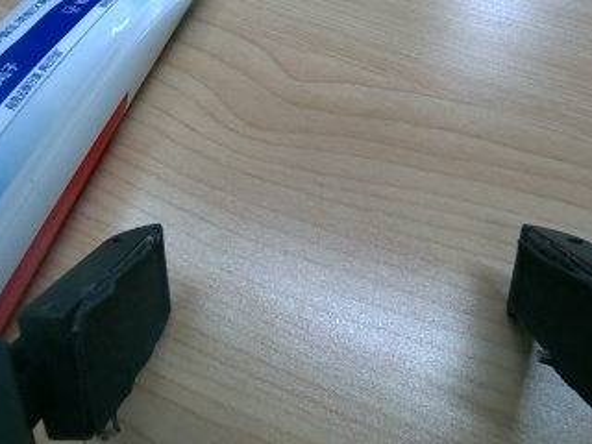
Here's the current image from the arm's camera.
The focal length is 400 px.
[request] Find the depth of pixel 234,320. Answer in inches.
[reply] 4.0 inches.
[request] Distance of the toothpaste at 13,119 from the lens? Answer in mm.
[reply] 96 millimetres.
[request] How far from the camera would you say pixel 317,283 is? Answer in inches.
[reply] 4.1 inches.
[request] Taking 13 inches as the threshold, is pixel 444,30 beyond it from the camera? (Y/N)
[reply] N.
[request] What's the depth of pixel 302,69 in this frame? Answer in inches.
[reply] 5.6 inches.
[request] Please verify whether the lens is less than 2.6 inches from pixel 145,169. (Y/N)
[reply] N.
